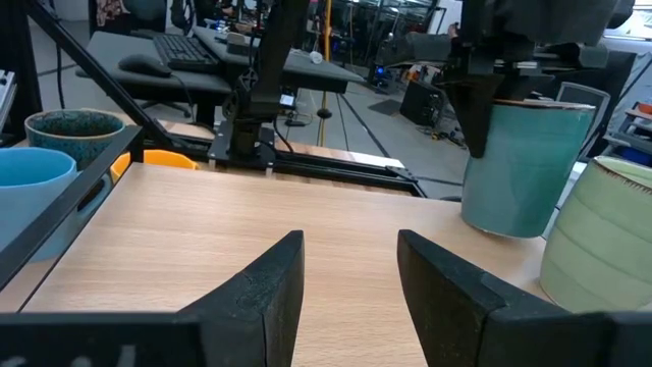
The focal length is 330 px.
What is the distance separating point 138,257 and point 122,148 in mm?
85

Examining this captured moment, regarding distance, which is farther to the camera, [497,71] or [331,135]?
[331,135]

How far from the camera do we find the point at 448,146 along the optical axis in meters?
3.805

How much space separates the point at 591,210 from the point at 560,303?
7.7 cm

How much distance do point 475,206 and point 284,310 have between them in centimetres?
28.7

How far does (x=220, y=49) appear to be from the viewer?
94.1 centimetres

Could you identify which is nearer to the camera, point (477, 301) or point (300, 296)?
point (477, 301)

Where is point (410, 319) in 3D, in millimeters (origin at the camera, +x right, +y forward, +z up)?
(53, 202, -83)

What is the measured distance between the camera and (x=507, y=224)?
297 millimetres

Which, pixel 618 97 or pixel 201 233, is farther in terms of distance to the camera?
pixel 618 97

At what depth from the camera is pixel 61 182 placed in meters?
0.329

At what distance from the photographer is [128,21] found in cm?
326.7

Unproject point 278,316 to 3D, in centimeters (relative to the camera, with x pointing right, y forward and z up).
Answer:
(-0.9, 6.7, -2.7)

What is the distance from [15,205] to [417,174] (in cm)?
278.8

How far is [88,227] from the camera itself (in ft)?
0.665

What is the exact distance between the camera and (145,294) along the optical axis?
0.562 ft

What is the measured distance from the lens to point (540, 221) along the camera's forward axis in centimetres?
29.0

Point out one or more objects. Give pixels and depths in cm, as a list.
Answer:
- green mug (603, 240): 20.9 cm
